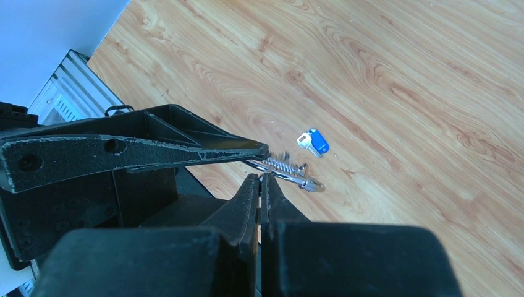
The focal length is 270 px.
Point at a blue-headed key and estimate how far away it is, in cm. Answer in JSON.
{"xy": [319, 142], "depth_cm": 46.8}
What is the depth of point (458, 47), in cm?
42.0
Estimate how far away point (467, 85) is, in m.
0.41
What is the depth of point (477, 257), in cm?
40.1
